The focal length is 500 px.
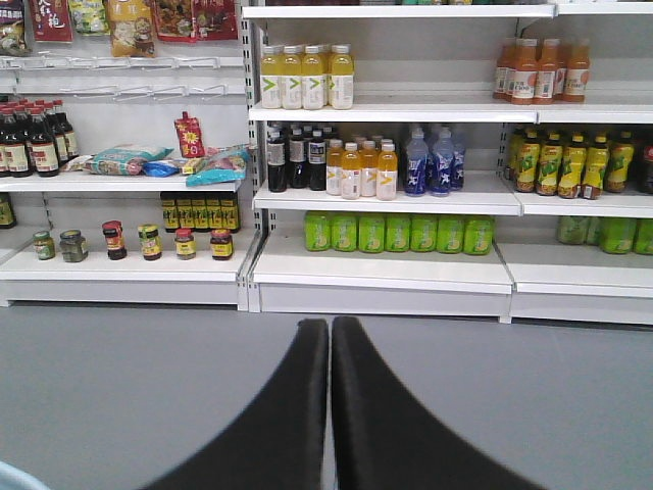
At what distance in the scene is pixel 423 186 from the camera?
68.19 inches

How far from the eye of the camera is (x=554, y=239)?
1983mm

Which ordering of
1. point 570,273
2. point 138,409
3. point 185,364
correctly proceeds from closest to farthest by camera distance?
point 138,409
point 185,364
point 570,273

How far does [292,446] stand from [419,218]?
1.809m

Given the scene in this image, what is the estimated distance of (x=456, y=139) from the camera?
1.732m

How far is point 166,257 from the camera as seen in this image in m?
1.902

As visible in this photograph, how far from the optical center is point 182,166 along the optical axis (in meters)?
1.833

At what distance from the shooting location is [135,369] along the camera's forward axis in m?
1.577

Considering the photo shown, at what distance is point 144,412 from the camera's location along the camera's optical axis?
55.54 inches

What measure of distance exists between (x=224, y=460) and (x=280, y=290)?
1742mm

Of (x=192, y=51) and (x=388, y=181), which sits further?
(x=192, y=51)

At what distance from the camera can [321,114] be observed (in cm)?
158.1

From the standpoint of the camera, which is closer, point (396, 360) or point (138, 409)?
point (138, 409)

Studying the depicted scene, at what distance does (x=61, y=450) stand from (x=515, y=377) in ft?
4.151

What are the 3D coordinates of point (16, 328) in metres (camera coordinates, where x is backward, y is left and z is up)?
(-1.784, 1.071, -0.348)

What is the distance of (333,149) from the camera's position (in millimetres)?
1699

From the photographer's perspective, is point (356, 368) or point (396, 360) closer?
point (356, 368)

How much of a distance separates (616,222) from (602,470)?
3.062 feet

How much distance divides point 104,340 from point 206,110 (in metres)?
0.912

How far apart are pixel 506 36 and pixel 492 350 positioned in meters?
1.075

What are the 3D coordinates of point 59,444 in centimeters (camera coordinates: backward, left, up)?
(-131.3, 67.9, -55.6)

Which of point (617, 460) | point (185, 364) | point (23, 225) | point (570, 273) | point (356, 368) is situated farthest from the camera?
point (23, 225)

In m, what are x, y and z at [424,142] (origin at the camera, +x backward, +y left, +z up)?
(-1.684, -0.337, 0.288)
